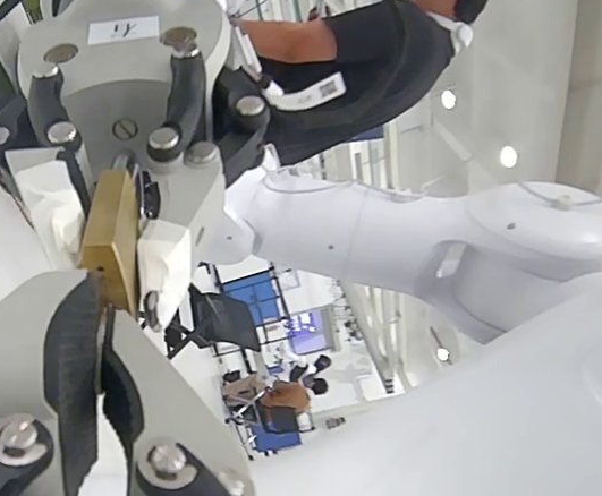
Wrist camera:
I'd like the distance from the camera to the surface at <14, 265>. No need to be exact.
Around 1904 millimetres
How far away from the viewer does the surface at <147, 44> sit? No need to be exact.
Around 177 millimetres
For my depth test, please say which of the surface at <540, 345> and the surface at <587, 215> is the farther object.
The surface at <587, 215>
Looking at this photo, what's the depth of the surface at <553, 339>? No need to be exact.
Around 365 millimetres
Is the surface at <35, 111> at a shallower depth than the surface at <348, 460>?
Yes
